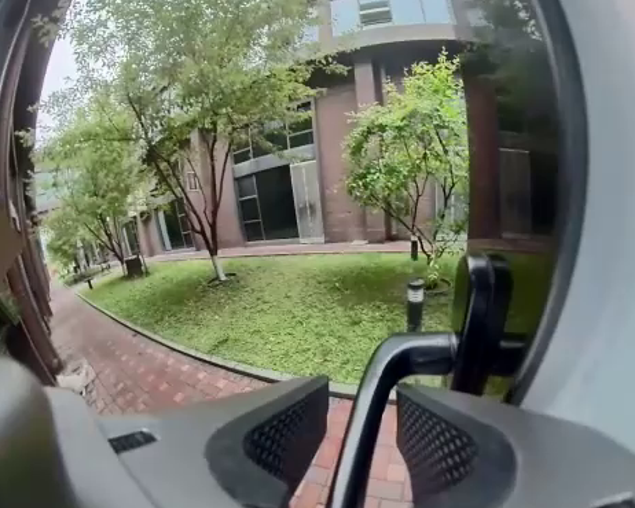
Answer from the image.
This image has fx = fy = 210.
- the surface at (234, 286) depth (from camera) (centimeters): 375
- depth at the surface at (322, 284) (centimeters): 322
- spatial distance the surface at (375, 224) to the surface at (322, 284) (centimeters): 321
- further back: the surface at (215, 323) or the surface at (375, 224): surface at (375, 224)
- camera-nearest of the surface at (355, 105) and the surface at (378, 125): surface at (378, 125)
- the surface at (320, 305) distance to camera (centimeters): 255
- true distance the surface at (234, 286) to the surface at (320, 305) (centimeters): 198
